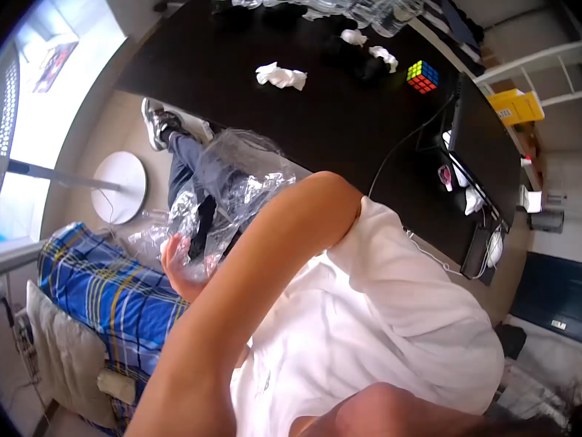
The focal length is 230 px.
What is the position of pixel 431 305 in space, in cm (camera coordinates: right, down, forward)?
(12.8, 7.8, 16.6)

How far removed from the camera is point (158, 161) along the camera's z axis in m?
0.89

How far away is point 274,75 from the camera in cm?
33.0

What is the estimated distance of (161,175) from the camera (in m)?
0.90

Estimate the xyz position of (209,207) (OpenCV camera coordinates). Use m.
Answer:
(-0.171, -0.025, 0.456)

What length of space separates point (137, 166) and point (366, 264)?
1.04 metres

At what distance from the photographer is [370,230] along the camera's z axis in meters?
0.21

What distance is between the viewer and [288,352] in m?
0.35

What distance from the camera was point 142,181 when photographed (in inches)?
33.82

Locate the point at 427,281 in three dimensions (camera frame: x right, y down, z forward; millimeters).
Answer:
(126, 56, 174)

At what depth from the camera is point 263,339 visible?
1.311 feet

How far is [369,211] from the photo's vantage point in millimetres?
223

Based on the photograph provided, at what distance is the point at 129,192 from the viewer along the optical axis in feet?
2.76
